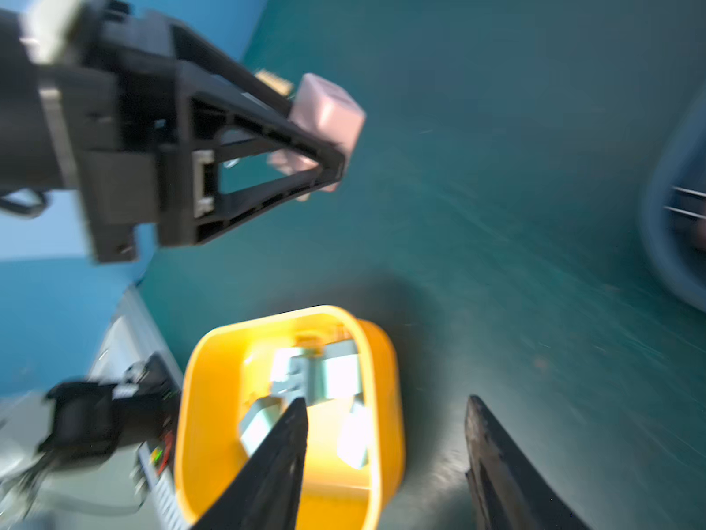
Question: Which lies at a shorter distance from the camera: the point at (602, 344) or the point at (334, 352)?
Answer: the point at (602, 344)

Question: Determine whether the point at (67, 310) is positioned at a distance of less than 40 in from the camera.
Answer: yes

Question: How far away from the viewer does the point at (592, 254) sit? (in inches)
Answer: 8.0 in

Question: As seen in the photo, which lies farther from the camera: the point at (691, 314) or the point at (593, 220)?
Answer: the point at (593, 220)

